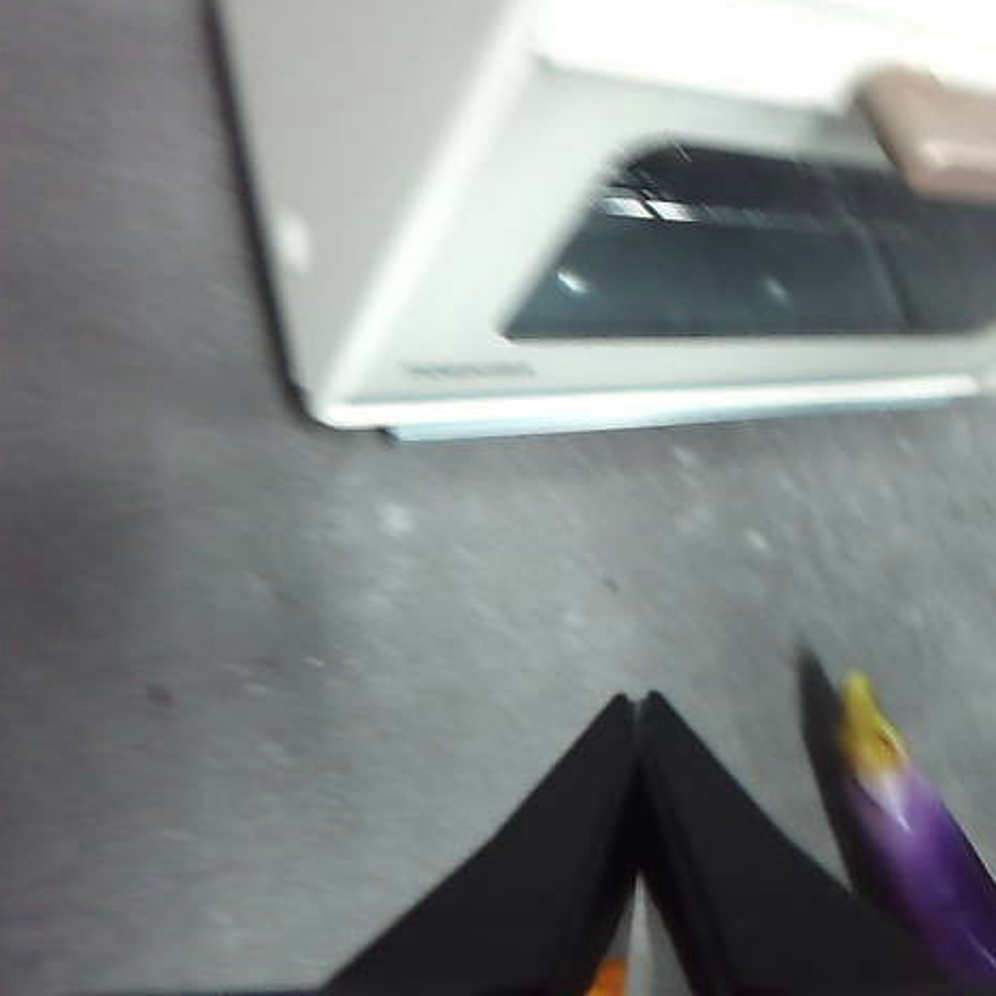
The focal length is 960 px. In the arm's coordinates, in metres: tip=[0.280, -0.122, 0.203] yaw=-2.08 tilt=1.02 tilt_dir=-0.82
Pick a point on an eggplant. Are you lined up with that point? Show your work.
Eggplant: pixel (922, 848)
Where the gripper would land, going straight down: (346, 936)
Offset right in the image ≈ 0.191 m
Offset up in the image ≈ 0.039 m
Image right, in the arm's axes = (cos(yaw), sin(yaw)) = (cos(-2.08), sin(-2.08)) = (-0.487, -0.873)
Image up, in the arm's axes = (-sin(yaw), cos(yaw)) = (0.873, -0.487)
Move = offset right × image right + offset up × image up = 0.191 × (-0.487, -0.873) + 0.039 × (0.873, -0.487) = (-0.059, -0.186) m
Goal = tip + move = (0.280, -0.122) + (-0.059, -0.186) = (0.221, -0.308) m
Distance to move = √((-0.059)² + (-0.186)²) = 0.195 m
Lined up (within 0.02 m)? 0.195 ≥ 0.02, so no
